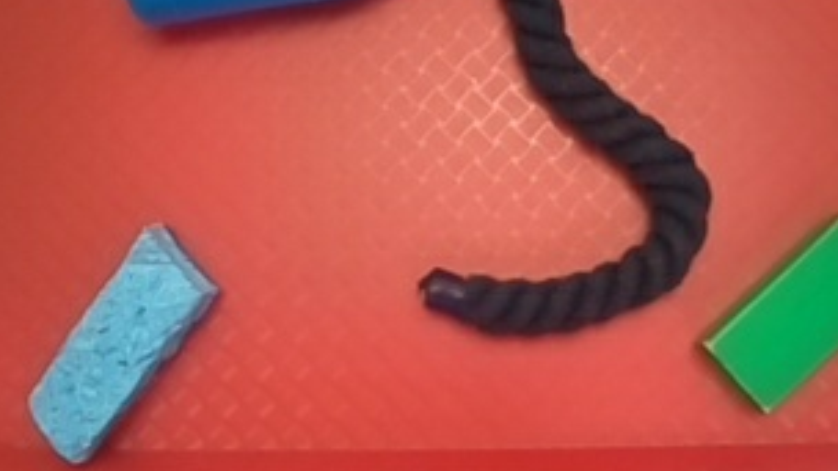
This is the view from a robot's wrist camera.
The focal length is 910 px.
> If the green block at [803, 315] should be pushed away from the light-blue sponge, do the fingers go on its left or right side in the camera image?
left
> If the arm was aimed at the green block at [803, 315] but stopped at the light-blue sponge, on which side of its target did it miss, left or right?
left
